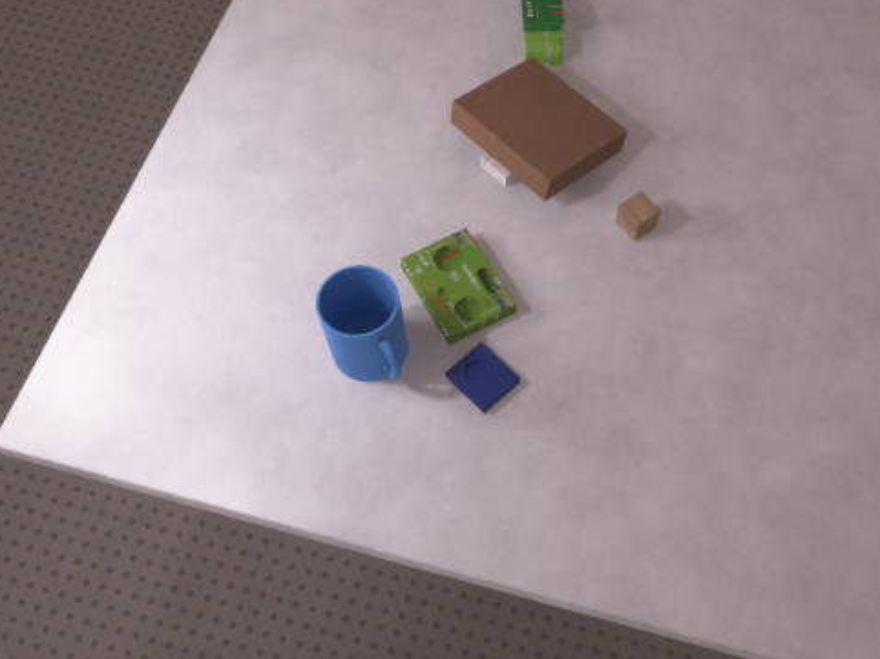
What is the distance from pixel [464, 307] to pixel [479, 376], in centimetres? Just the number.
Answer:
9.0
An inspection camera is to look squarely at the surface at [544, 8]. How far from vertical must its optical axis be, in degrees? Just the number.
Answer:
10
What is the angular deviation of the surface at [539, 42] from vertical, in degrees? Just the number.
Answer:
89
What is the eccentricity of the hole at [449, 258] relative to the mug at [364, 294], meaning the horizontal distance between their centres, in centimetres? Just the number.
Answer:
13.9
